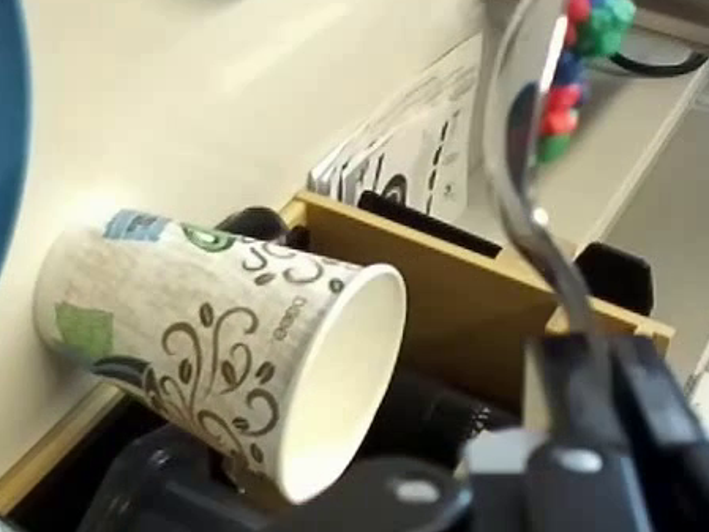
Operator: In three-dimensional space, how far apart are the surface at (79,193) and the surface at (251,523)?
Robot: 5.7 inches
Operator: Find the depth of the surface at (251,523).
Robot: 17.9 inches
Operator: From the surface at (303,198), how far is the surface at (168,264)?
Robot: 7.5 inches
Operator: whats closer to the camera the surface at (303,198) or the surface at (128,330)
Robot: the surface at (128,330)
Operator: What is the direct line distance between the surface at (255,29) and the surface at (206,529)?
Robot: 8.1 inches
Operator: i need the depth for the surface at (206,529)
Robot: 17.8 inches
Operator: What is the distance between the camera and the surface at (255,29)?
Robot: 19.3 inches
